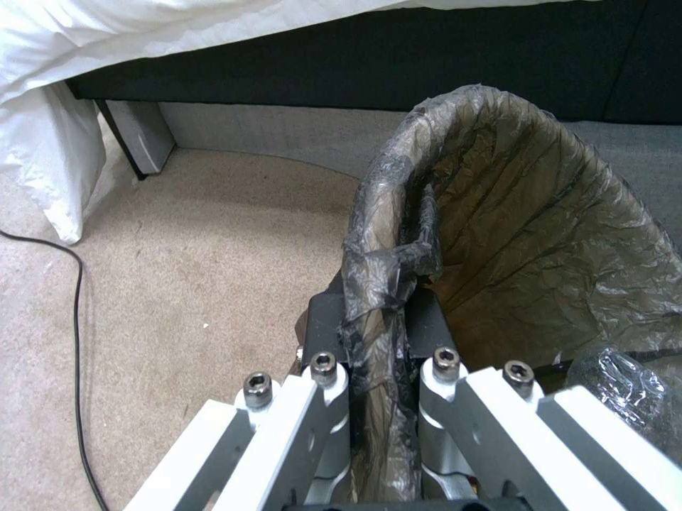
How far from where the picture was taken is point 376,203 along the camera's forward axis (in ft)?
0.411

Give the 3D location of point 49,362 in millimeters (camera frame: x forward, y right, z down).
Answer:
(632, -537, 143)

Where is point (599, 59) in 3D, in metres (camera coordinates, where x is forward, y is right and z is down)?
(0.452, 0.345, -0.199)

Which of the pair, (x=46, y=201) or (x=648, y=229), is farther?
(x=46, y=201)

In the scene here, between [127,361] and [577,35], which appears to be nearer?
[577,35]

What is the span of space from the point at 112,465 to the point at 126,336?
181 mm

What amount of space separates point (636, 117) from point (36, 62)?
3.134 ft

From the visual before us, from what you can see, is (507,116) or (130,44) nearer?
(507,116)

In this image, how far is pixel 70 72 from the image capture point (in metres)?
0.621

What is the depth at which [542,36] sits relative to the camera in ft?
1.477

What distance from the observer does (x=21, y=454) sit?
550mm

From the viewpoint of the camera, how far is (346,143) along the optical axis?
0.733 m

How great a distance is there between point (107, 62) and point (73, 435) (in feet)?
1.583

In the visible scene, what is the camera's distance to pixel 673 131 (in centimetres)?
49.5

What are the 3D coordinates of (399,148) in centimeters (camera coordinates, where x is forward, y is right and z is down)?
(13.6, 2.3, -3.3)

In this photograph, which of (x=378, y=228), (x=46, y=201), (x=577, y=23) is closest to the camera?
(x=378, y=228)

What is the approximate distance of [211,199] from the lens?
0.796 metres

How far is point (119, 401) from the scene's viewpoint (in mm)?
575

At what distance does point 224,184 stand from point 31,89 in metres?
0.366

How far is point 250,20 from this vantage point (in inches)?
19.21

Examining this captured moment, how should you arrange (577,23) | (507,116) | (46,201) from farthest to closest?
(46,201)
(577,23)
(507,116)

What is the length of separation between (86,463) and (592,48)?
85.1 centimetres

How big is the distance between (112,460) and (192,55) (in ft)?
1.666
